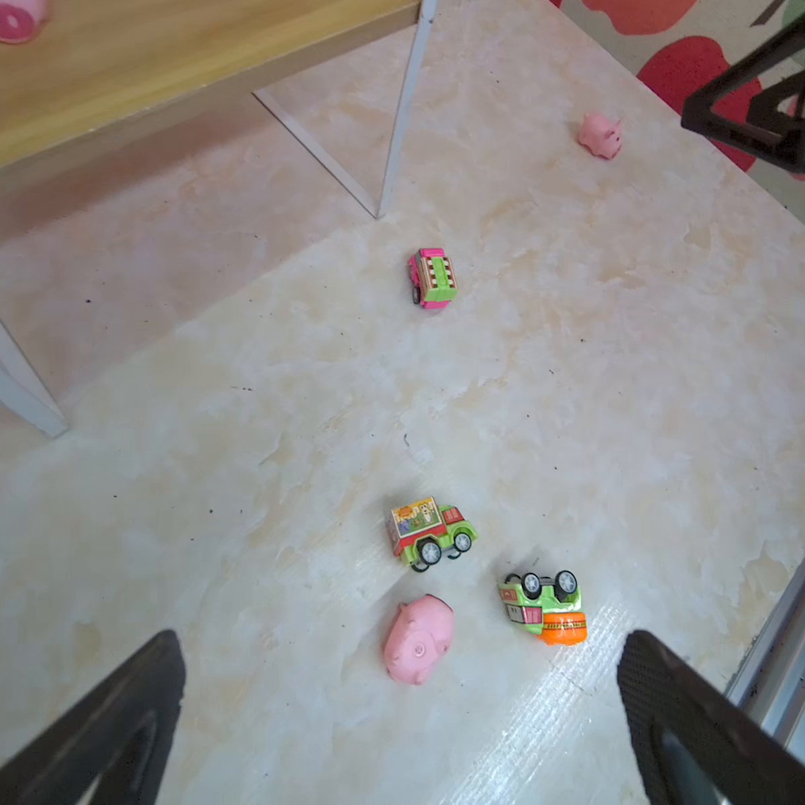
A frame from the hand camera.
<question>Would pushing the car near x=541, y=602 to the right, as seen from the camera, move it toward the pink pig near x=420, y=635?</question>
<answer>no</answer>
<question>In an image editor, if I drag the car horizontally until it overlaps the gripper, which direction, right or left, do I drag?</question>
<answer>left</answer>
